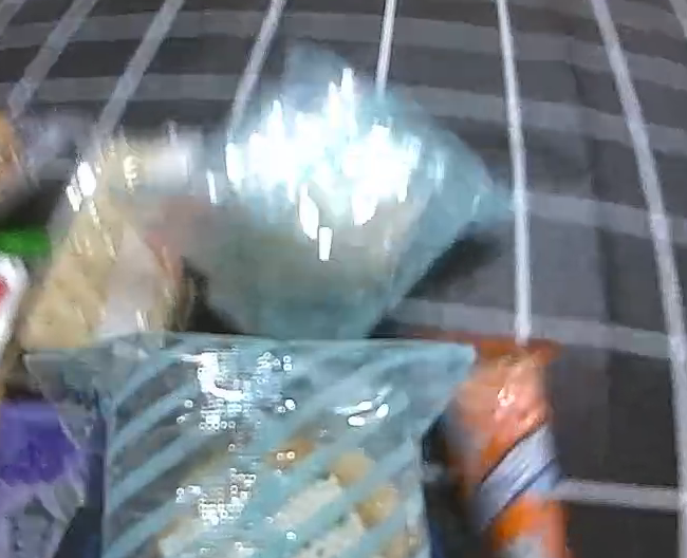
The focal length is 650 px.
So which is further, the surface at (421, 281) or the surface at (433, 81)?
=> the surface at (433, 81)
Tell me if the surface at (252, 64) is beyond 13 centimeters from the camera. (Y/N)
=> Y
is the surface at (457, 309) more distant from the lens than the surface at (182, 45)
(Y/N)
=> N
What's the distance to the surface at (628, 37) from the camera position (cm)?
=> about 28.1 centimeters
